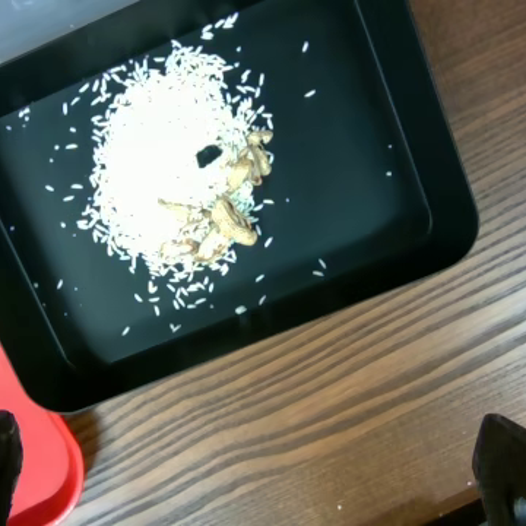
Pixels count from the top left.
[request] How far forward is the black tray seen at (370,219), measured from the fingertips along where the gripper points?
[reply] 20.1 cm
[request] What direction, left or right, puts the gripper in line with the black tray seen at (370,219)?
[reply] right
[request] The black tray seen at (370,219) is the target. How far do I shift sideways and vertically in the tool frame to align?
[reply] right: 7.4 cm; down: 2.5 cm
